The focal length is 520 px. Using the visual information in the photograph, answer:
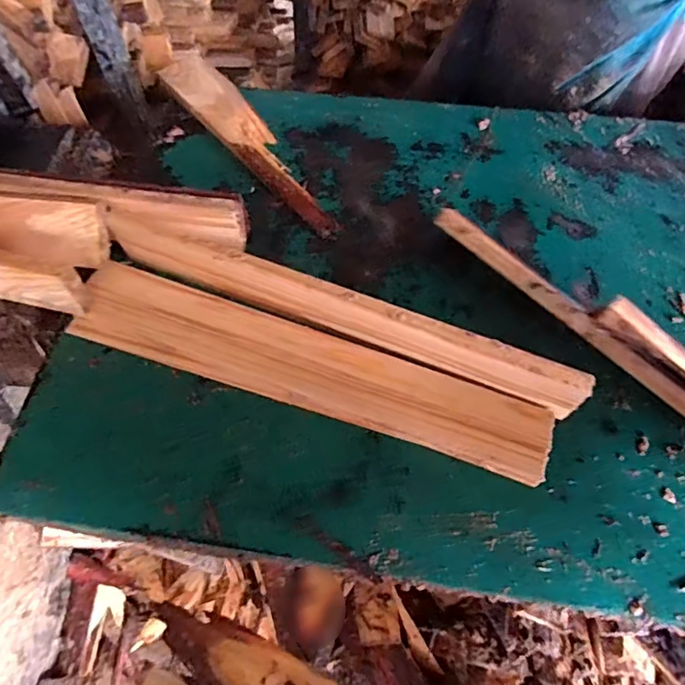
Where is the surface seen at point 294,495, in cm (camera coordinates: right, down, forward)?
(-4.5, 14.6, 49.9)

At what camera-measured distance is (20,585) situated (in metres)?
0.950

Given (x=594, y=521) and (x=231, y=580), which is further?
(x=231, y=580)

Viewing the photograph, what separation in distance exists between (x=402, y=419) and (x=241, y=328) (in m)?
0.198

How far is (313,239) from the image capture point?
64.7 cm

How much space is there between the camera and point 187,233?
572 mm

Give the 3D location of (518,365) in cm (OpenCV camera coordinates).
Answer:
(16.5, 2.1, 48.9)

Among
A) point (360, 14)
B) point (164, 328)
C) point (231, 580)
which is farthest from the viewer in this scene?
point (360, 14)

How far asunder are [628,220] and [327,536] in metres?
0.542

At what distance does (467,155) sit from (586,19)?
25.4 cm

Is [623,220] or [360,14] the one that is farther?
[360,14]

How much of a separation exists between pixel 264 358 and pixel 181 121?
1.391ft

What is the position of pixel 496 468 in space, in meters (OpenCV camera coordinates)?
(0.146, 0.120, 0.497)

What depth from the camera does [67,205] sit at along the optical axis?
54.3 centimetres

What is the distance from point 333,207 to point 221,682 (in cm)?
52.0

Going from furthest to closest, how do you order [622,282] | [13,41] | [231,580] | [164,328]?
[231,580]
[13,41]
[622,282]
[164,328]

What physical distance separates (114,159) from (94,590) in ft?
2.858

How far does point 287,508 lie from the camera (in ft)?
1.617

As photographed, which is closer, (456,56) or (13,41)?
(13,41)

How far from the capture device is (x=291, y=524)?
0.486 m

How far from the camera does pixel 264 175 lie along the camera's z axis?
0.691 m

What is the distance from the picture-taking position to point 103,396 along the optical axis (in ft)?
1.797

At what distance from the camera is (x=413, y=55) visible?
1.376m
